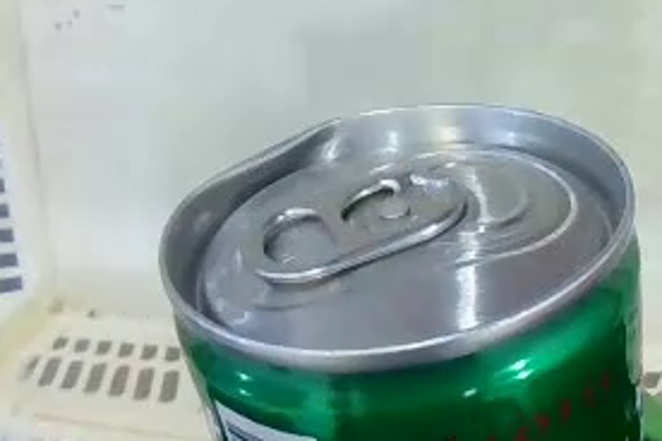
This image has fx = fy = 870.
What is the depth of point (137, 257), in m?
0.382
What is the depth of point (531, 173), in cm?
11.2
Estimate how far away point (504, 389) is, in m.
0.089
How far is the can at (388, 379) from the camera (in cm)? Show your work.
Physical size ≈ 5.2 cm
Edge pixels: (202, 394), (635, 361)
Size in the image = √((635 − 202)² + (394 − 361)²) = 434 px
Distance from the camera = focal length × physical size ÷ size in the image = 870 × 5.2 ÷ 434 = 10.4 cm
